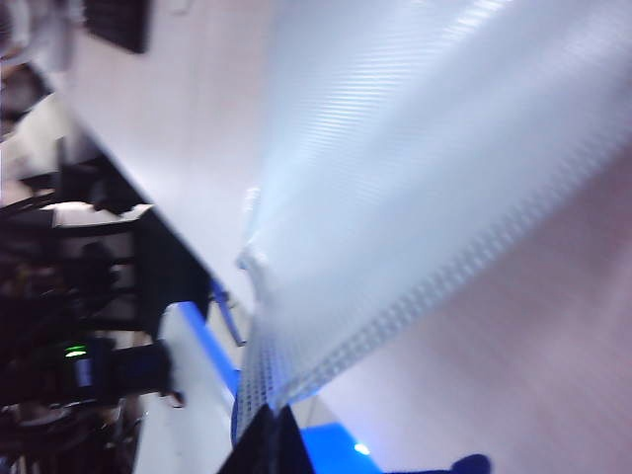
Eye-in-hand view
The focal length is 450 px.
<question>Do you think the spot at pixel (265, 67) or the spot at pixel (177, 454) is closer to the camera?</question>
<answer>the spot at pixel (265, 67)</answer>
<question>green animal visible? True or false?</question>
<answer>false</answer>
<question>Next: the spot at pixel (174, 193) or the spot at pixel (592, 30), which is closer to the camera?</question>
<answer>The spot at pixel (592, 30), it seems.</answer>
<question>How long would a straight line from the grid-textured bag at (425, 168) to the spot at pixel (186, 180) be? Measure in mm. No need to be exact.</question>
<answer>roughly 371 mm</answer>
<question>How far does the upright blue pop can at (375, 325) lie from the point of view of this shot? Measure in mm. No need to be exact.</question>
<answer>I can't find the upright blue pop can in this picture.</answer>
